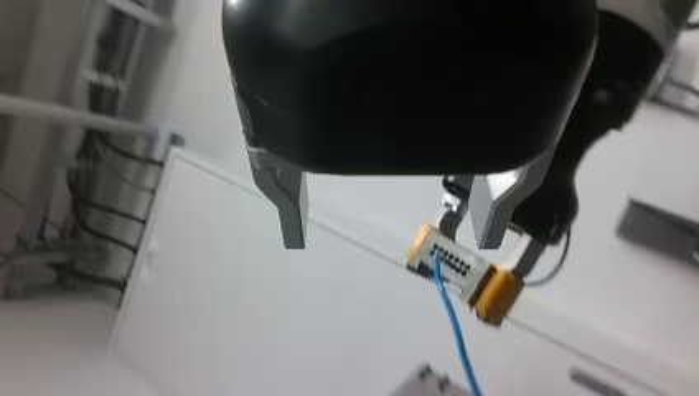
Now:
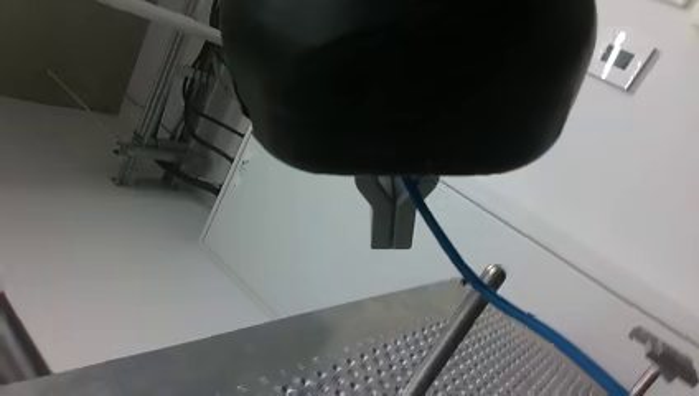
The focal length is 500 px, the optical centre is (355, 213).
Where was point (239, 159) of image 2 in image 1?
[145, 250]
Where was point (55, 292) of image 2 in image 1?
out of view
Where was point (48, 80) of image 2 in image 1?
out of view
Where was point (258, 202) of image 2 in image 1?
[172, 293]
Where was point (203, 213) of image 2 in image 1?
[110, 312]
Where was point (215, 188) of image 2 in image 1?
[119, 283]
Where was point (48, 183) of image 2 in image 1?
out of view
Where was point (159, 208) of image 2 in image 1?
[56, 317]
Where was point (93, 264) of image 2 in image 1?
out of view
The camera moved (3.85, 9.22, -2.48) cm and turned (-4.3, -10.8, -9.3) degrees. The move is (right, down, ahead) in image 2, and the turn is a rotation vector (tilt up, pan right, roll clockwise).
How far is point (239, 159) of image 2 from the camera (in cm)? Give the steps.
In image 1: (145, 250)
Lens distortion: small
With the camera's turn undone = (145, 250) rotated by (4.3, 10.8, 9.3) degrees = (249, 186)
Shift in y = 186 - 159 = 27 px
Pixels from centre = 186 - 213 = -27 px
Depth = (focal length * move down - pixels from centre * move ahead) / shift = (500 * 9.22 - (-27) * (-2.48)) / 27 = (4610 - 66.96) / 27 = 4543.04 / 27 = 168.3 cm
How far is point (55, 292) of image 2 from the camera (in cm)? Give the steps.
In image 1: out of view, so can't triangulate
Depth ≈ 125.5 cm
